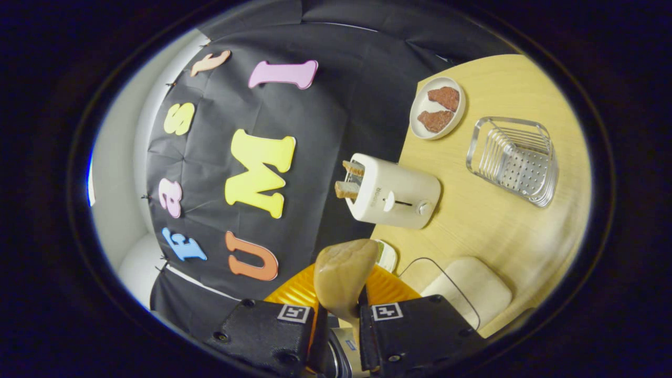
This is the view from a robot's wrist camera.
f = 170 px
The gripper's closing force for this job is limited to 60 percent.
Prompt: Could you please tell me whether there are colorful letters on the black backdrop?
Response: Yes, there are several colorful letters on the black backdrop.

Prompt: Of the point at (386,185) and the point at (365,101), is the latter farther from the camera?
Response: yes

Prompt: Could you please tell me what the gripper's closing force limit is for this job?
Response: 60 percent

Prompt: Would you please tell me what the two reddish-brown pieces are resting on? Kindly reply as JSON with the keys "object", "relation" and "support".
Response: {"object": "two reddish-brown pieces", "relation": "on", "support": "white plate"}

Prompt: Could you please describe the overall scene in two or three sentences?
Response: A gripper with black and orange parts reaches toward a light wooden table holding a white toaster with bread in it, a plate with two reddish-brown pieces and a metal wire basket. Beside the table is a black cloth decorated with colorful letters. The view is circular and dark around the edges, as if seen through a fisheye lens.

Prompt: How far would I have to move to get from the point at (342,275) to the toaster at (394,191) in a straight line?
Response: The distance is about 225 millimeters.

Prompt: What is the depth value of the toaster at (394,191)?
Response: Close to 276 millimeters.

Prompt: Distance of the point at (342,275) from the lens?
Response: Roughly 76 millimeters.

